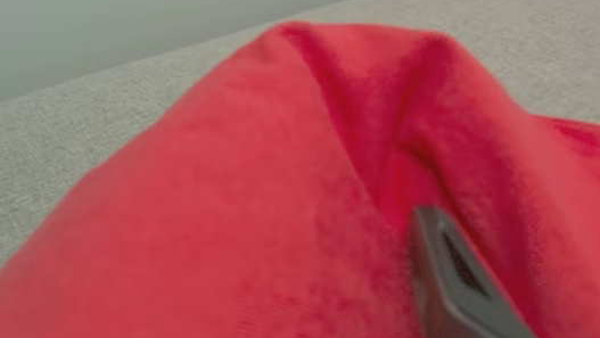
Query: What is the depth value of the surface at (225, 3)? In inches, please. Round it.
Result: Close to 28 in.
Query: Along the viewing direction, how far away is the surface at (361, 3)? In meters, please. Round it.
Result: 0.41 m, roughly.
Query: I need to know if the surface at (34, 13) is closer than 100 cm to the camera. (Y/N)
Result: Y
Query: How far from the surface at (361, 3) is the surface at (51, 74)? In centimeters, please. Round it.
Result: Roughly 37 cm.
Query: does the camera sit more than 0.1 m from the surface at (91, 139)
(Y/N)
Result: Y
